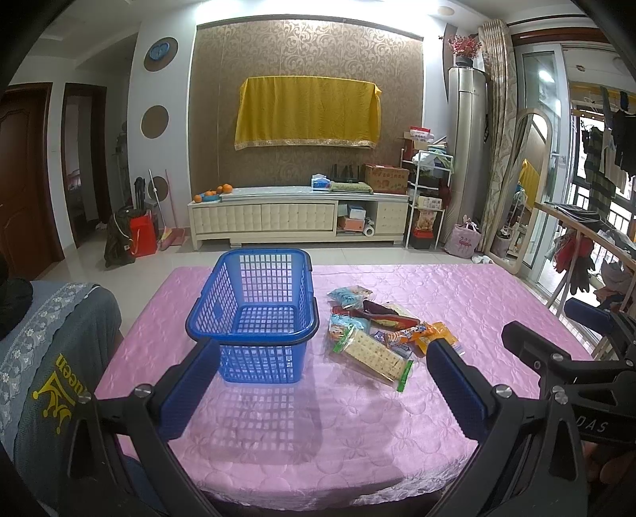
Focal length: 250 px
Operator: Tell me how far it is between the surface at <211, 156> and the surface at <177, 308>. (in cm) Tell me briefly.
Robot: Somewhere around 171.7 cm.
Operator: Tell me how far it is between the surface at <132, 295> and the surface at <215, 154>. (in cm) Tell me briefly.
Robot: Somewhere around 126.9 cm.
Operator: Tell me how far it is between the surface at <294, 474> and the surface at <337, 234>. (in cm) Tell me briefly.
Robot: Somewhere around 170.2 cm.
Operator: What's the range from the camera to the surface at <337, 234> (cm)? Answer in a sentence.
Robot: It's roughly 183.1 cm from the lens.
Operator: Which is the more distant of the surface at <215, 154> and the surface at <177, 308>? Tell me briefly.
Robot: Looks like the surface at <215, 154>.
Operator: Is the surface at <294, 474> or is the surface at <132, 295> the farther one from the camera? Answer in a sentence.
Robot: I think the surface at <132, 295>.
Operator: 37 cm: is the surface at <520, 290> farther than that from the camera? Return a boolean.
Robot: true
